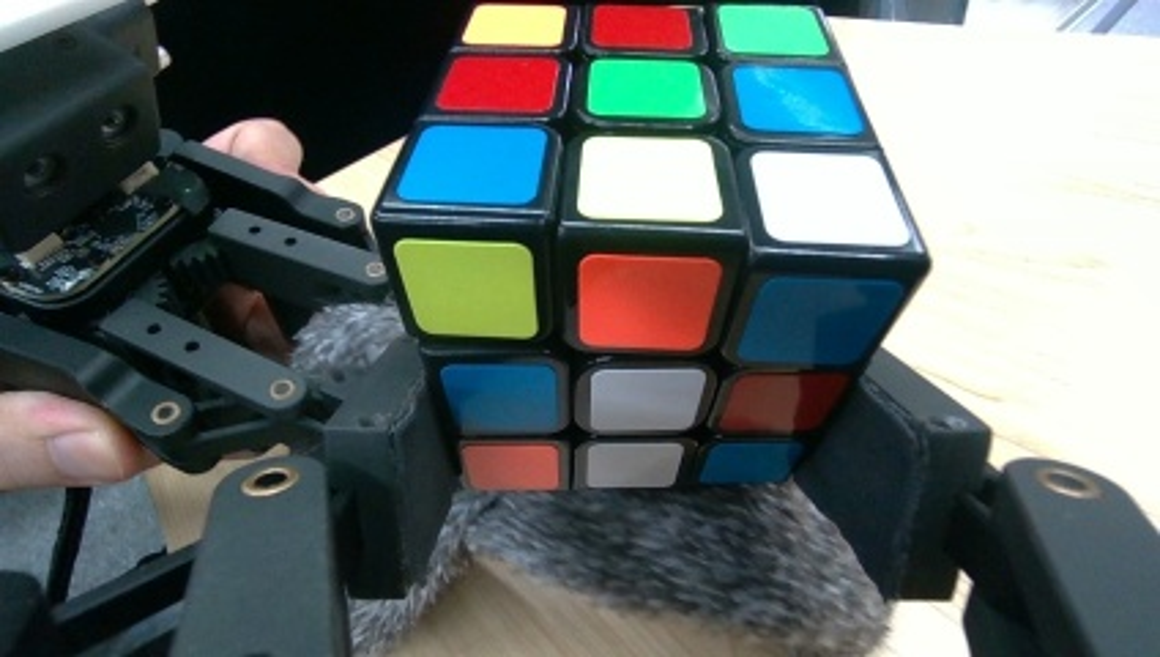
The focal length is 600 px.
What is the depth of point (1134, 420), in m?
0.196
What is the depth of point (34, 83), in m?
0.122
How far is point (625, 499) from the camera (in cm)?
15.6
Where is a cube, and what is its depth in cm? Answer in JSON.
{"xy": [644, 258], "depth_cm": 6.5}
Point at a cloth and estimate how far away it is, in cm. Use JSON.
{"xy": [657, 546], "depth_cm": 15.1}
